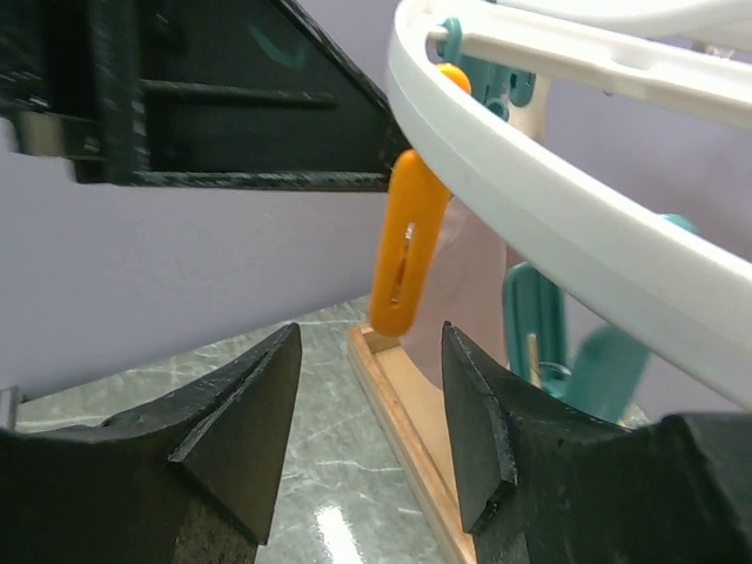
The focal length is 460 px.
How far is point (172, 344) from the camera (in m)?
0.634
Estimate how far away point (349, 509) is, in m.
0.483
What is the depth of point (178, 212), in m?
0.528
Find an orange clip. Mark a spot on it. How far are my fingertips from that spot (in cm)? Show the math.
Where the fingertips would meet: pixel (368, 337), depth ≈ 14.9 cm
Orange clip: pixel (405, 252), depth ≈ 12.8 cm
Ahead = object depth − fingertip depth = 12.8 − 14.9 = -2.1 cm
Right of the fingertips ≈ 1.1 cm
Down from the fingertips ≈ -2.6 cm
Total distance = √(ahead² + right² + down²) = √((-2.1)² + 1.1² + (-2.6)²) = 3.5 cm
